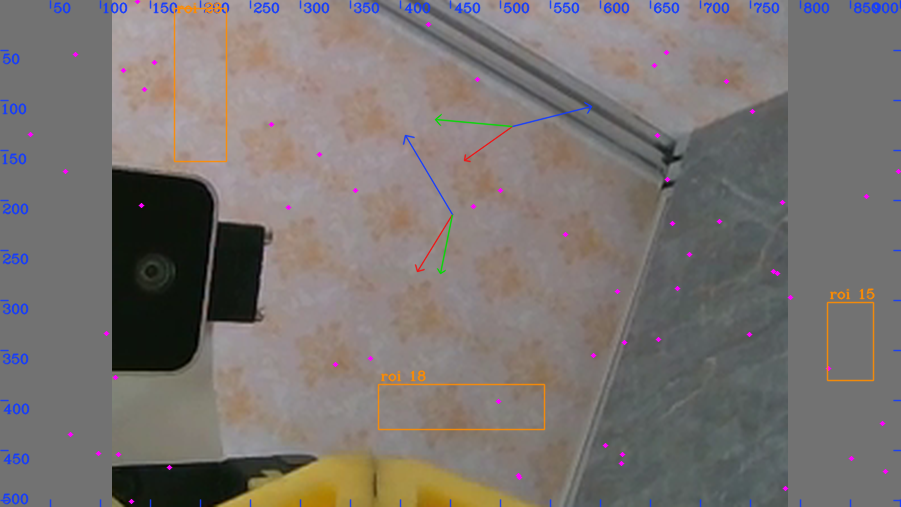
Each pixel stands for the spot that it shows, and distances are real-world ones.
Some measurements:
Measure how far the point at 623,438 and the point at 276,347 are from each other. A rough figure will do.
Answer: Best guess: 12 inches.
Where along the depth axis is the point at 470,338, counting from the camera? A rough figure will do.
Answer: Maybe 33 inches.
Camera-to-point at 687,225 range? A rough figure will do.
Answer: It's roughly 31 inches from the lens.
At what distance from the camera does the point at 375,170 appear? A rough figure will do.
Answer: About 32 inches from the camera.
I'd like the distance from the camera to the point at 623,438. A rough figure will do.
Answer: About 29 inches from the camera.
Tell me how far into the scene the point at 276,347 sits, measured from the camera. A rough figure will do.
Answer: Estimated at 30 inches.
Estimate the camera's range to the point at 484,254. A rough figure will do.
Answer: Looks like 34 inches.
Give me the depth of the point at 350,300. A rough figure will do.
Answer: Roughly 31 inches.
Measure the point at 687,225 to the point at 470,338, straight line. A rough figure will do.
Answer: I'd say 9 inches.
